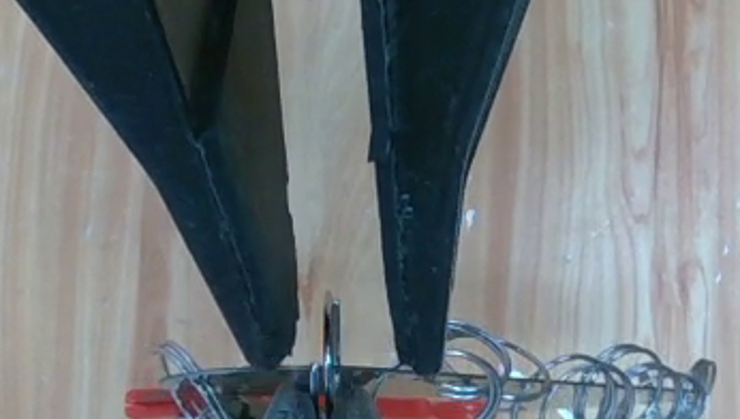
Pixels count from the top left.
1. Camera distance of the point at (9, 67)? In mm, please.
411 mm.
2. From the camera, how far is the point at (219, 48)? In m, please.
0.111 m.
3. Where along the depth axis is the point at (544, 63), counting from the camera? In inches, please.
14.5 in.
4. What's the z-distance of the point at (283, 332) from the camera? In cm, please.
13.0 cm.
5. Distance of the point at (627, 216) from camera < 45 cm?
Yep.
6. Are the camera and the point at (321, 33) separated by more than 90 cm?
Nope.
